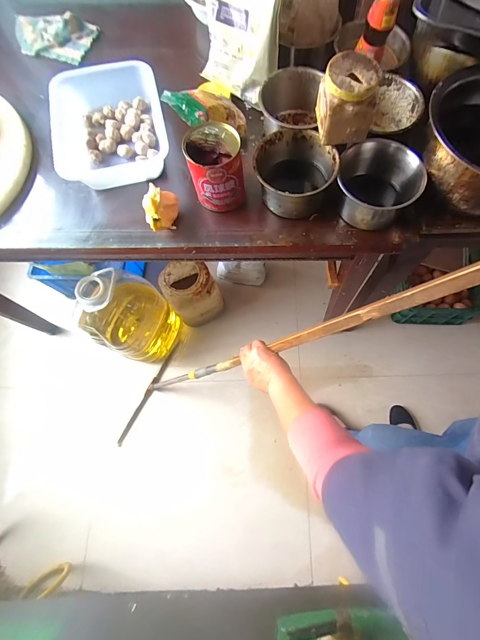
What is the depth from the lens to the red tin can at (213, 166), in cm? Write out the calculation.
Edges: (204, 123), (232, 210)
Actual size across the view ~ 17.2 cm
Size in pixels = sqrt((232 - 204)**2 + (210 - 123)**2) = 91 px
Focal length ~ 310 px
Distance from the camera = focal length * actual size / size in pixels = 310 * 17.2 / 91 = 58.6 cm
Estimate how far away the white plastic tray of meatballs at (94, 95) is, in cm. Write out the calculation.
Edges: (108, 63), (108, 189)
Actual size across the view ~ 26.9 cm
Size in pixels = 189 - 63 = 126 px
Distance from the camera = focal length * actual size / size in pixels = 310 * 26.9 / 126 = 66.2 cm
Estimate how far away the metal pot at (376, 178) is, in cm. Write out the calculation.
Edges: (380, 138), (380, 229)
Actual size across the view ~ 17.6 cm
Size in pixels = 229 - 138 = 91 px
Distance from the camera = focal length * actual size / size in pixels = 310 * 17.6 / 91 = 60.0 cm
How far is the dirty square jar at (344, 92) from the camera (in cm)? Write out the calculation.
Edges: (355, 51), (337, 145)
Actual size across the view ~ 16.3 cm
Size in pixels = sqrt((355 - 337)**2 + (145 - 51)**2) = 96 px
Distance from the camera = focal length * actual size / size in pixels = 310 * 16.3 / 96 = 52.6 cm
